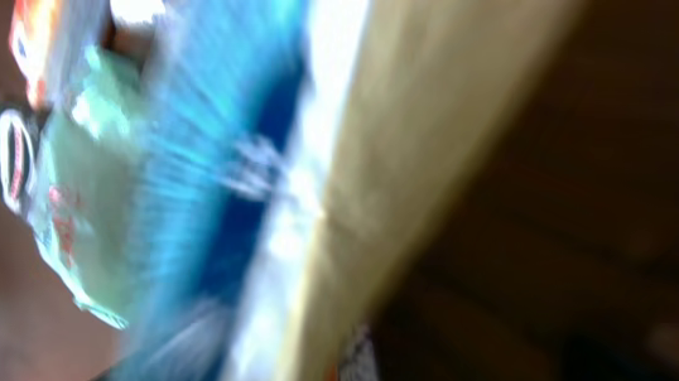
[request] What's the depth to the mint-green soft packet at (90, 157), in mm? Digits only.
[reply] 160
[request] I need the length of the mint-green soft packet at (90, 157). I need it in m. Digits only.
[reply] 0.106
